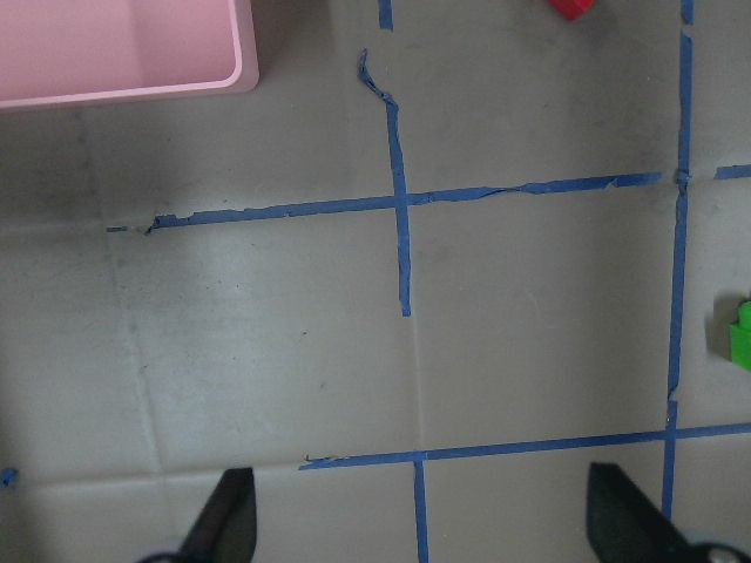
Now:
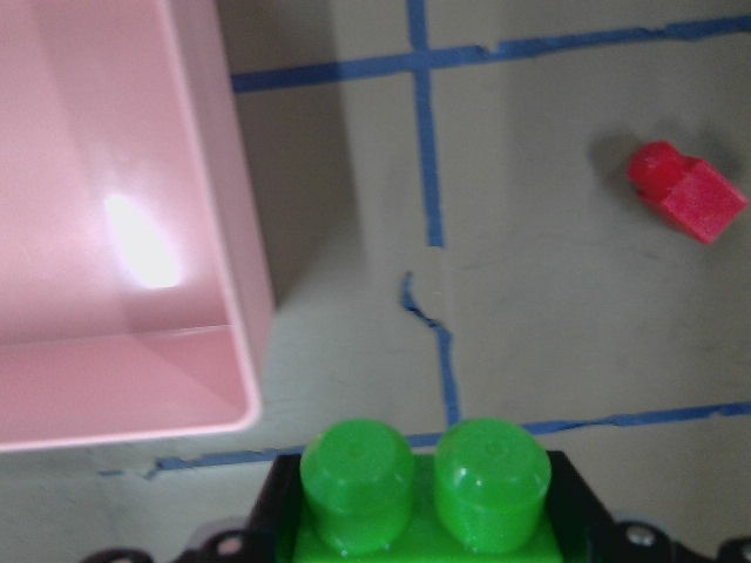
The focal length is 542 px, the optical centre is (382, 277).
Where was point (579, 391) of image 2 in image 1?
[500, 160]
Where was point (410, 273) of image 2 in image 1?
[366, 50]
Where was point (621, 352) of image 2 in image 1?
[532, 125]
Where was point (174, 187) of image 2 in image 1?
out of view
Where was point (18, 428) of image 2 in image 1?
[61, 97]
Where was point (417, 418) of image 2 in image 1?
[371, 182]
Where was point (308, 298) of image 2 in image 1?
[285, 69]
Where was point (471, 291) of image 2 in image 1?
[412, 67]
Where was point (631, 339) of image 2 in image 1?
[539, 114]
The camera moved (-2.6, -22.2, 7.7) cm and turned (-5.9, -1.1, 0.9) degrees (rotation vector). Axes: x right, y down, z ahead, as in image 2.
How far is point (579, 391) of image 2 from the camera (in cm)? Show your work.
Same point in image 1: (500, 160)
Lens distortion: small
Without the rotation = (500, 160) rotated by (5.9, 1.1, -0.9) degrees = (512, 97)
Disparity in y = 97 - 391 = -294 px
Pixels from centre = 97 - 277 = -180 px
Depth = (focal length * move down - pixels from centre * move ahead) / disparity = (542 * (-22.2) - (-180) * 7.7) / (-294) = (-12032.4 - (-1386)) / (-294) = -10646.4 / (-294) = 36.2 cm
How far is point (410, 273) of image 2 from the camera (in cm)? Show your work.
Same point in image 1: (366, 50)
Lens distortion: small
Without the rotation = (366, 50) rotated by (5.9, 1.1, -0.9) degrees = (372, -18)
Disparity in y = -18 - 273 = -291 px
Pixels from centre = -18 - 277 = -295 px
Depth = (focal length * move down - pixels from centre * move ahead) / disparity = (542 * (-22.2) - (-295) * 7.7) / (-291) = (-12032.4 - (-2271.5)) / (-291) = -9760.9 / (-291) = 33.5 cm
